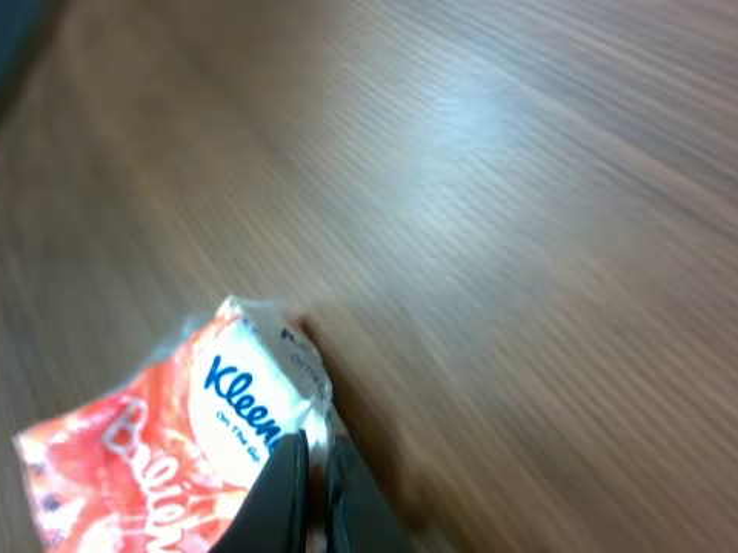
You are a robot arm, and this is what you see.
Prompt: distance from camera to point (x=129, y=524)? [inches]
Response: 4.8in

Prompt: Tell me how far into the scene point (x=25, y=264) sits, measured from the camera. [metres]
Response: 0.199m

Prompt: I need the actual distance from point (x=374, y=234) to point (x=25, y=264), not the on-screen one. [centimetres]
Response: 16.6cm

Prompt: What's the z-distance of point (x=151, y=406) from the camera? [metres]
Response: 0.126m

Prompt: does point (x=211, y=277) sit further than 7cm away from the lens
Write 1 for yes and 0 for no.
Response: 1

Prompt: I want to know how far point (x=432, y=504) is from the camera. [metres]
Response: 0.105m

